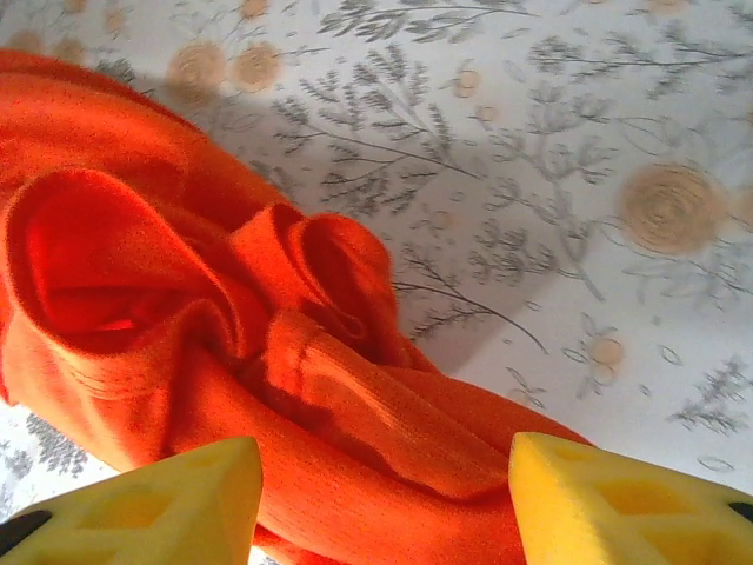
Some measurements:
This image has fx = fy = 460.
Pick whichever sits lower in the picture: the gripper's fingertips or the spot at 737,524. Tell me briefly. In the picture, the spot at 737,524 appears lower than the gripper's fingertips.
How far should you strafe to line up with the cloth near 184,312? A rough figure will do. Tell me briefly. 6 centimetres to the left or so.
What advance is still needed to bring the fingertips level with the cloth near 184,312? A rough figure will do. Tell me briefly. 6 centimetres from the fingertips.
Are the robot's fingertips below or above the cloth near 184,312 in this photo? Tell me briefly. The robot's fingertips appear below the cloth near 184,312 in the photo.
